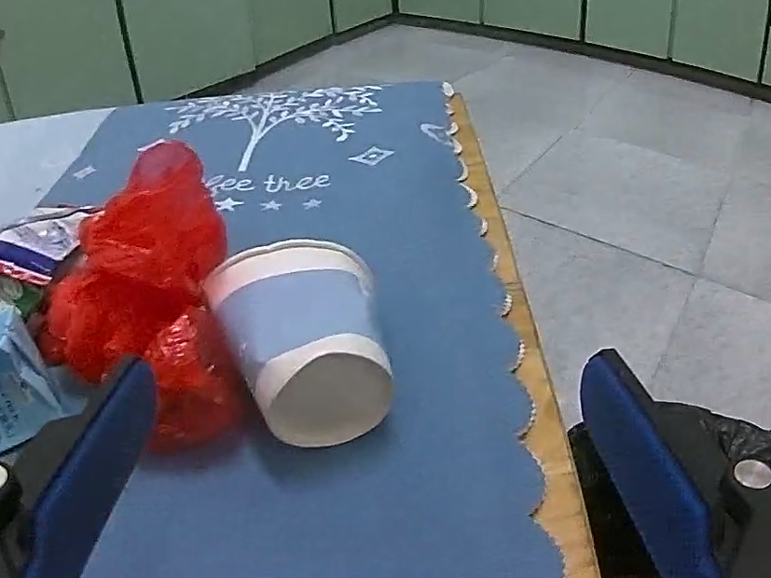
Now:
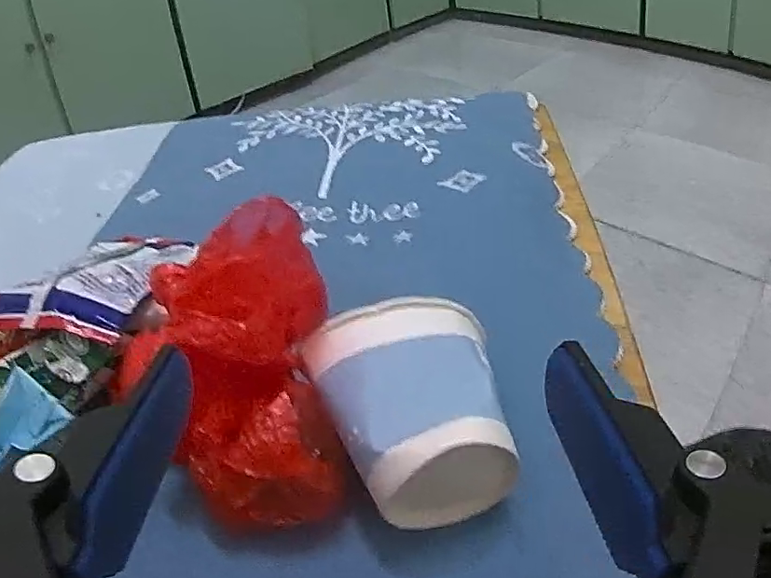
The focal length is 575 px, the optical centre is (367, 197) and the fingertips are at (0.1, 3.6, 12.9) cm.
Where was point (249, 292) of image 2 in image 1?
[154, 223]
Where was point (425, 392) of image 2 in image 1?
[308, 314]
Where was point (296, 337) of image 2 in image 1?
[198, 272]
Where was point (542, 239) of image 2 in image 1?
[442, 207]
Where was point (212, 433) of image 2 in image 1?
[120, 349]
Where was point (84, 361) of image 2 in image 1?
[18, 305]
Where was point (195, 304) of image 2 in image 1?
[109, 234]
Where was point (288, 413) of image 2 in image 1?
[186, 331]
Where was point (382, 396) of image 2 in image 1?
[270, 318]
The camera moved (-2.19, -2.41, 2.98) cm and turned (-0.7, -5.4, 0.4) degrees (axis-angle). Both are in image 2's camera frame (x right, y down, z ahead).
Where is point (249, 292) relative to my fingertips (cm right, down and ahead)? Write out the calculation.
Match in image 1: (154, 223)
Lens distortion: small
With the camera's turn undone = (154, 223) rotated by (0.7, 5.4, -0.4) degrees = (214, 217)
Shift in y = 217 - 292 = -75 px
Pixels from centre = 217 - 197 = 20 px
Depth = (focal length · move down - pixels from centre · move ahead) / shift = (575 · (-2.41) - 20 · 2.98) / (-75) = (-1385.75 - 59.6) / (-75) = -1445.35 / (-75) = 19.3 cm
Right of the camera ≈ -4.1 cm
Down from the camera ≈ 3.3 cm
From the fingertips = (right, down, depth) - fingertips = (-4.1, 3.3, 19.3) - (0.1, 3.6, 12.9) = (-4.2, -0.3, 6.4) cm
Would closing now pinch that exact spot? no
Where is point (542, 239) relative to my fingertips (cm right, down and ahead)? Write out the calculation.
Match in image 1: (442, 207)
Lens distortion: too large to triangulate
Estimated depth ≈ 32.4 cm
Right of the camera ≈ 10.2 cm
Down from the camera ≈ 2.4 cm
From the fingertips = (right, down, depth) - fingertips = (10.2, 2.4, 32.4) - (0.1, 3.6, 12.9) = (10.1, -1.2, 19.5) cm
Would closing now pinch that exact spot? no
